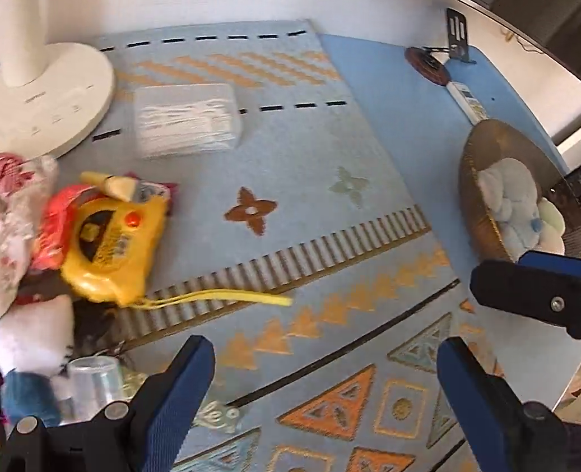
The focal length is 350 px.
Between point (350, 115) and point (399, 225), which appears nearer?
point (399, 225)

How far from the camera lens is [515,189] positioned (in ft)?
0.97

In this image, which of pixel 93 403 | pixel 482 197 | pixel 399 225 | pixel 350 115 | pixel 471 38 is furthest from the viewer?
pixel 471 38

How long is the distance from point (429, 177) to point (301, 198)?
0.17 metres

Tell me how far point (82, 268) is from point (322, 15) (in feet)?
1.38

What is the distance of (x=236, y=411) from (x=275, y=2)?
429 mm

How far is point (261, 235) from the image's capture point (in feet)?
0.86

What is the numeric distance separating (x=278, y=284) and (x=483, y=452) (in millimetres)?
195

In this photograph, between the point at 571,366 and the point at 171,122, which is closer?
the point at 171,122

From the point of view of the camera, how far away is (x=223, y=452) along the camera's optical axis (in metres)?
0.18

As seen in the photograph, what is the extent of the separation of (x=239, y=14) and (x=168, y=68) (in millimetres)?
126

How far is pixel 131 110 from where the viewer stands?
10.62 inches

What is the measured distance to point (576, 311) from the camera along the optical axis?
3.14 inches

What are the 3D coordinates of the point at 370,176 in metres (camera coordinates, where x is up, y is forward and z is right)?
(0.059, 0.329, 0.077)

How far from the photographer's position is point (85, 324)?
0.593 ft

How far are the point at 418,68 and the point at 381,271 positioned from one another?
14.95 inches

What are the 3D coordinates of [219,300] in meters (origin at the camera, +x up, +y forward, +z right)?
(-0.043, 0.230, -0.049)

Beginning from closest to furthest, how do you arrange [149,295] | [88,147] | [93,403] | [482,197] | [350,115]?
[93,403] → [149,295] → [88,147] → [482,197] → [350,115]

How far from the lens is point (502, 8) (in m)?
0.32

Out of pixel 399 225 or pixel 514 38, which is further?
pixel 514 38

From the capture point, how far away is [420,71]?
480mm

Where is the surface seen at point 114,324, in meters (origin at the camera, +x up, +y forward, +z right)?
(-0.055, 0.195, -0.114)

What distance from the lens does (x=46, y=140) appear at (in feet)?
0.70
